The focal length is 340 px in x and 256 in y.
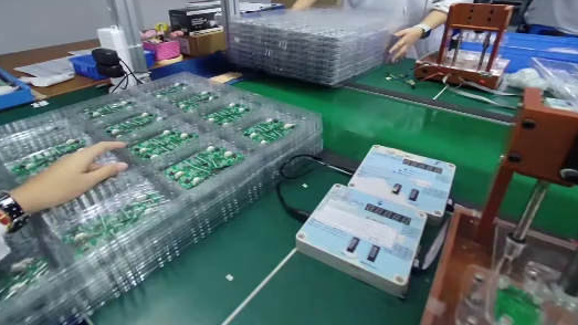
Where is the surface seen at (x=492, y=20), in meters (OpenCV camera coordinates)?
(0.510, -0.450, 0.777)

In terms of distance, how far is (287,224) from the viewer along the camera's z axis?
518 millimetres

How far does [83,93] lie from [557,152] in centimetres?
96.9

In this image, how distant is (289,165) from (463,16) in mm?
689

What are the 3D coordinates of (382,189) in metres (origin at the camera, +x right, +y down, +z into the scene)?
(0.122, 0.039, 0.512)

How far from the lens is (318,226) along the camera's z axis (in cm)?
46.0

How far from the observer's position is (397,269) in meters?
0.421

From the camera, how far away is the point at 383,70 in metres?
0.981

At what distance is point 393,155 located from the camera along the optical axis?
0.561 m

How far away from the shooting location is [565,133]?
0.259m

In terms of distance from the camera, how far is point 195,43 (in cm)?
105.2

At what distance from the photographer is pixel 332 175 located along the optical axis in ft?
1.914

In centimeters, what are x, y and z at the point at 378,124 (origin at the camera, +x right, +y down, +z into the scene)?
(36.8, -20.9, 146.4)

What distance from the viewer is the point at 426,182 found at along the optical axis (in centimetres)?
51.8
